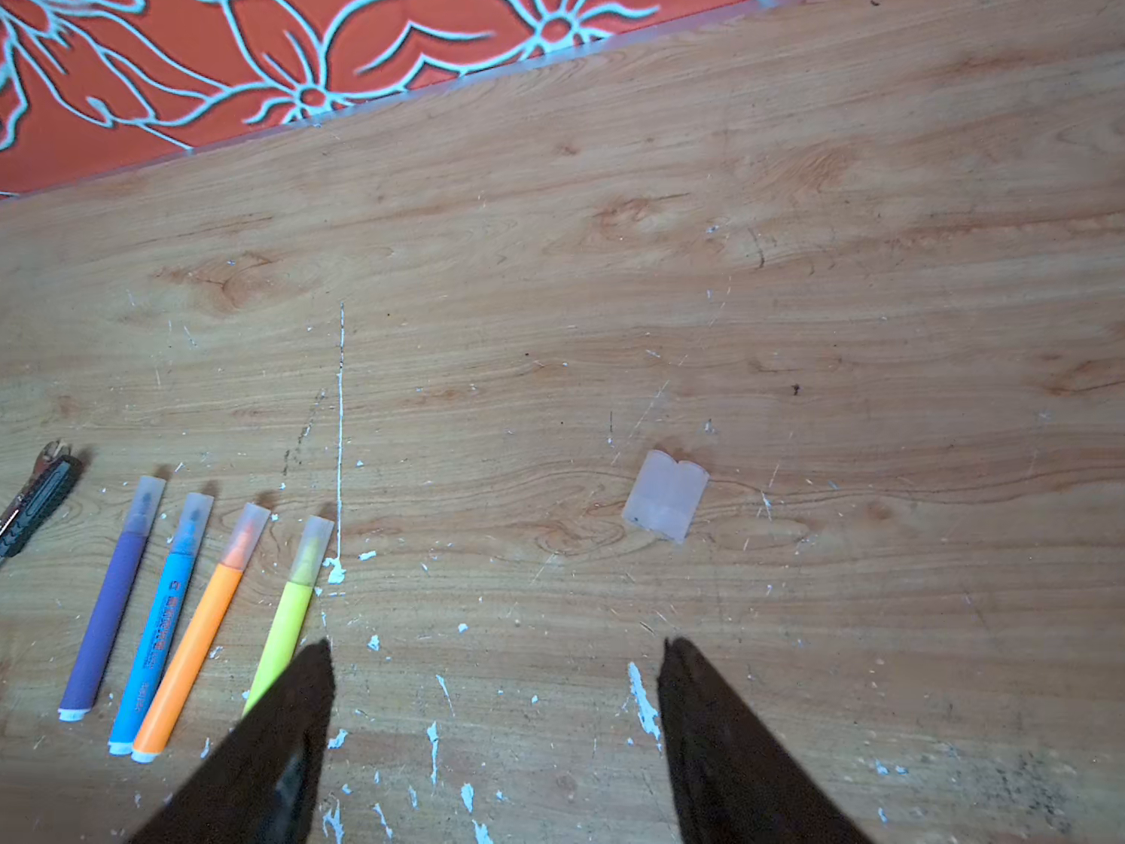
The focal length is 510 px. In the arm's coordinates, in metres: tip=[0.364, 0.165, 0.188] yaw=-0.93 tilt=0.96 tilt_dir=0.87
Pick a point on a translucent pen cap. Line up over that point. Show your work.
Translucent pen cap: pixel (254, 516)
Spot straight below the gripper: (602, 653)
Offset right in the picture ≈ -0.203 m
Offset up in the picture ≈ 0.072 m
Picture right, in the arm's axes = (cos(yaw), sin(yaw)) = (cos(-0.93), sin(-0.93)) = (0.598, -0.802)
Picture up, in the arm's axes = (-sin(yaw), cos(yaw)) = (0.802, 0.598)
Move = offset right · picture right + offset up · picture up = -0.203 · (0.598, -0.802) + 0.072 · (0.802, 0.598) = (-0.064, 0.206) m
Target = tip + move = (0.364, 0.165) + (-0.064, 0.206) = (0.300, 0.371) m
Length of the move = √((-0.064)² + 0.206²) = 0.216 m
Lined up to begin with (within 0.02 m)? 0.216 ≥ 0.02, so no
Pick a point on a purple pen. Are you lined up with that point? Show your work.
Purple pen: pixel (94, 653)
Spot straight below the gripper: (602, 653)
Offset right in the picture ≈ -0.302 m
Offset up in the picture ≈ 0.002 m
Picture right, in the arm's axes = (cos(yaw), sin(yaw)) = (cos(-0.93), sin(-0.93)) = (0.598, -0.802)
Picture up, in the arm's axes = (-sin(yaw), cos(yaw)) = (0.802, 0.598)
Move = offset right · picture right + offset up · picture up = -0.302 · (0.598, -0.802) + 0.002 · (0.802, 0.598) = (-0.179, 0.243) m
Target = tip + move = (0.364, 0.165) + (-0.179, 0.243) = (0.185, 0.408) m
Length of the move = √((-0.179)² + 0.243²) = 0.302 m
Lined up (within 0.02 m)? 0.302 ≥ 0.02, so no
